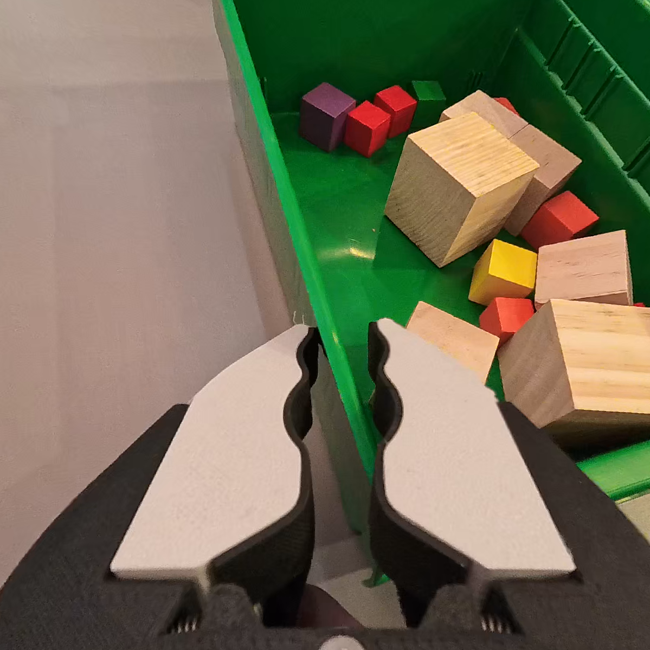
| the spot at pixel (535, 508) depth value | 6.7 centimetres |
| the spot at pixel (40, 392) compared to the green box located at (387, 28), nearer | the spot at pixel (40, 392) |
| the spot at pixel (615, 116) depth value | 23.9 centimetres |
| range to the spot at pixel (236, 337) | 21.8 centimetres |
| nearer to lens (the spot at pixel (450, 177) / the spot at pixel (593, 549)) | the spot at pixel (593, 549) |
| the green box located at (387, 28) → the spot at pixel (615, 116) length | 13.9 centimetres |
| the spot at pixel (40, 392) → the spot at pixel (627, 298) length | 26.7 centimetres |
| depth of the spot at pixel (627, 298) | 19.8 centimetres |
